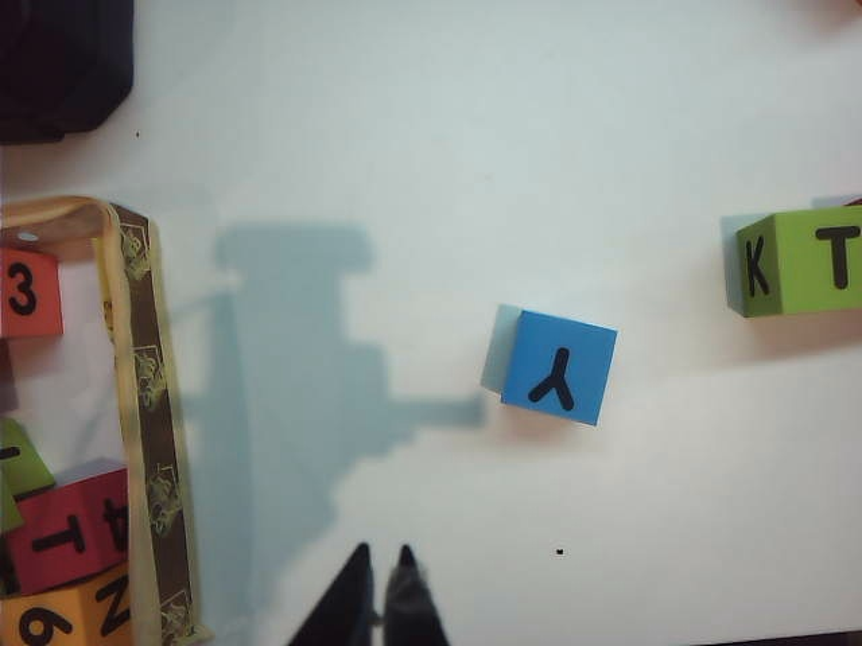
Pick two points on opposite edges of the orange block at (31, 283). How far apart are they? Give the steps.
Physical size: about 5.1 cm
Opposite edges: (31, 252), (31, 335)
Apparent size = 335 - 252 = 83 px
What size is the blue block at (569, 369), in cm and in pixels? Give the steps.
Physical size: about 4.9 cm
Opposite edges: (512, 356), (606, 378)
Apparent size = sqrt((606 - 512)^2 + (378 - 356)^2) = 97 px
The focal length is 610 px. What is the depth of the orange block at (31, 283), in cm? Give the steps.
Distance = focal length * physical size / apparent size = 610 * 5.1 / 83 = 37.5 cm
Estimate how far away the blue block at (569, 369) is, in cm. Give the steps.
Distance = focal length * physical size / apparent size = 610 * 4.9 / 97 = 30.8 cm
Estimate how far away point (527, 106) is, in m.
0.370
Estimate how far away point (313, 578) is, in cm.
37.5
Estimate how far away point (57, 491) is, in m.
0.336
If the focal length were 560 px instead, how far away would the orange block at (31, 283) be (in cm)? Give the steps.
Distance = focal length * physical size / apparent size = 560 * 5.1 / 83 = 34.4 cm
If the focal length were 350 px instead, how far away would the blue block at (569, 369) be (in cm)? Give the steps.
Distance = focal length * physical size / apparent size = 350 * 4.9 / 97 = 17.7 cm
